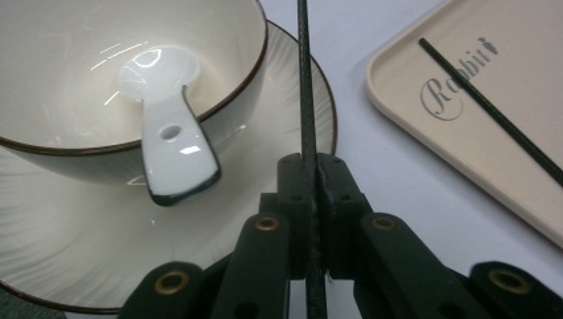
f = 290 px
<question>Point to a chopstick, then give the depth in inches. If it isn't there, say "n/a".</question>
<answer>306,87, 4.5 inches</answer>
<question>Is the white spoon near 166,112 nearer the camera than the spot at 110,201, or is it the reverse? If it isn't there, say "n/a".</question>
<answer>the white spoon near 166,112</answer>
